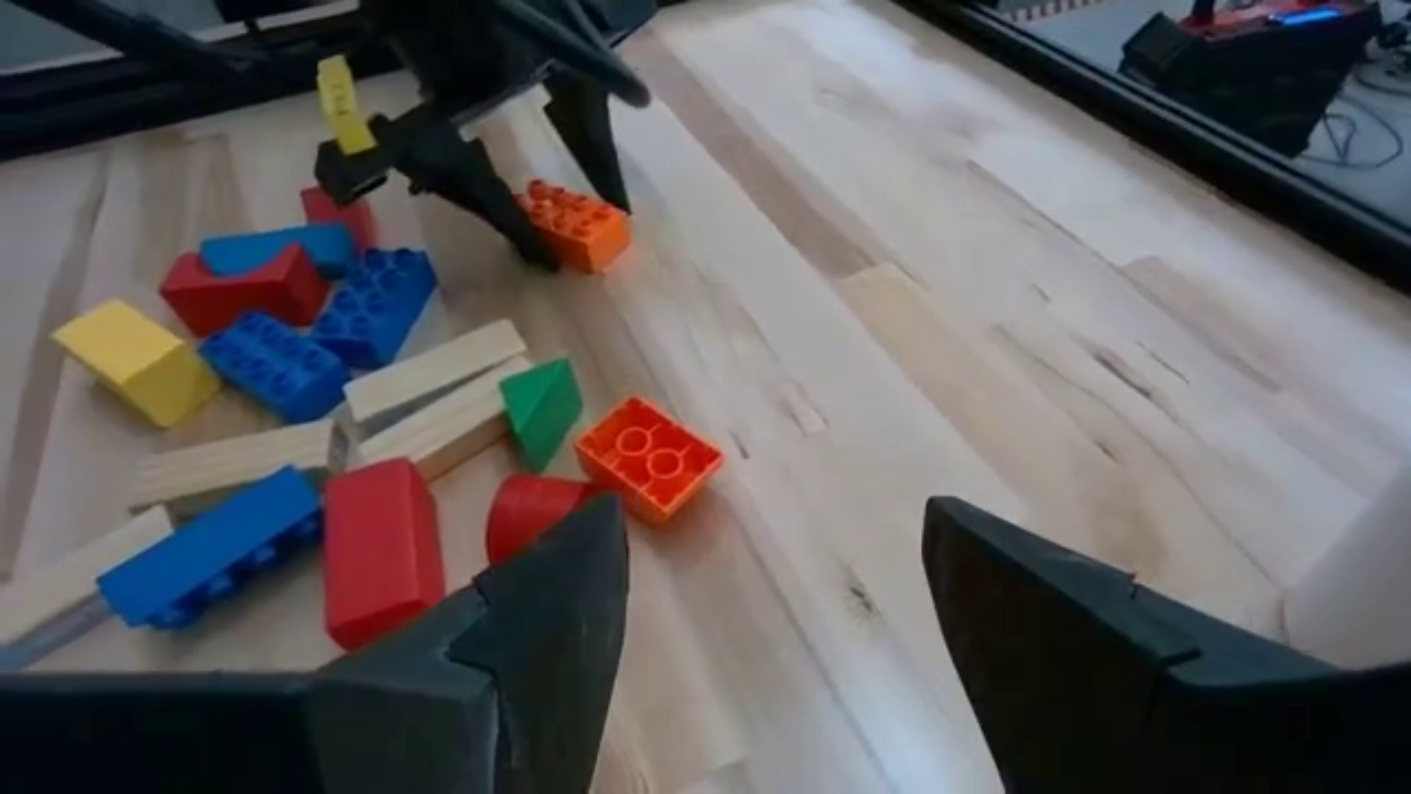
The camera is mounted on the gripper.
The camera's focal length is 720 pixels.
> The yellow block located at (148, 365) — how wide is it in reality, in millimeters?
33 millimeters.
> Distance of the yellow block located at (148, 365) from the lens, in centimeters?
29.9 centimeters.
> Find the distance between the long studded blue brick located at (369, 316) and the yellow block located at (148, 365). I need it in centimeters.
8.8 centimeters.
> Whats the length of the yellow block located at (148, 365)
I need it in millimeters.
65 millimeters.
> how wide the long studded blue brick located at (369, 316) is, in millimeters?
36 millimeters.
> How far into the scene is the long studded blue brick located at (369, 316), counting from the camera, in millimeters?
321 millimeters.
